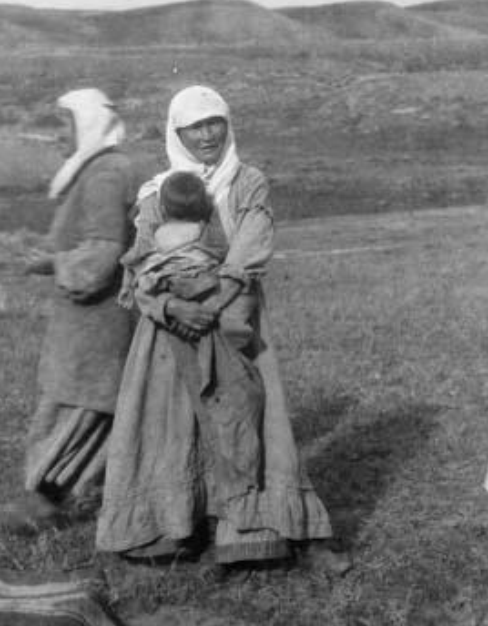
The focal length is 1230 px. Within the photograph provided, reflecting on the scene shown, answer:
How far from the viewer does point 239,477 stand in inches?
183

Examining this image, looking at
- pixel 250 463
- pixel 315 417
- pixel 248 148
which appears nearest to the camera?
pixel 250 463

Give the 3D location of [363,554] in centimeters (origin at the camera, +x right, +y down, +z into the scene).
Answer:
(48, 97, 501)

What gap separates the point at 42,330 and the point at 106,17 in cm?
5370

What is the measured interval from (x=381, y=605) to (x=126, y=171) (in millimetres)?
2002

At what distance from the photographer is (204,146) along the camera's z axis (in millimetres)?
4680

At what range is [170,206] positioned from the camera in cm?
460

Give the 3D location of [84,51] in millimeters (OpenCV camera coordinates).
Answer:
(-6625, -10843, 50307)

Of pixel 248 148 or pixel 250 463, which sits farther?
pixel 248 148

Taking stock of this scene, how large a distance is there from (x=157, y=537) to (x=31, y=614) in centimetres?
138

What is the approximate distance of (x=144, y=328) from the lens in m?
4.84

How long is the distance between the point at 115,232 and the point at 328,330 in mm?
5063

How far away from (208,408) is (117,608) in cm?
80

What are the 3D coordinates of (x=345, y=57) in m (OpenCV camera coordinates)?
(3.70, -9.35, 44.32)

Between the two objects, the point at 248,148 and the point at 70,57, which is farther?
the point at 70,57

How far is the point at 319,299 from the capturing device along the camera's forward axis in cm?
1202

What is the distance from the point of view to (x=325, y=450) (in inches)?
259

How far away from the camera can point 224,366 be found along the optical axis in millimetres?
4658

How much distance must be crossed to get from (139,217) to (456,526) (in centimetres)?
189

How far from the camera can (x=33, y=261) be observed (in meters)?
5.26

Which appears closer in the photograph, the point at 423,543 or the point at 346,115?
the point at 423,543

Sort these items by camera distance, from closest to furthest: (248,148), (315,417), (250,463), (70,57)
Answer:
(250,463)
(315,417)
(248,148)
(70,57)

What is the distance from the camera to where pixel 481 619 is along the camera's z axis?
13.8ft
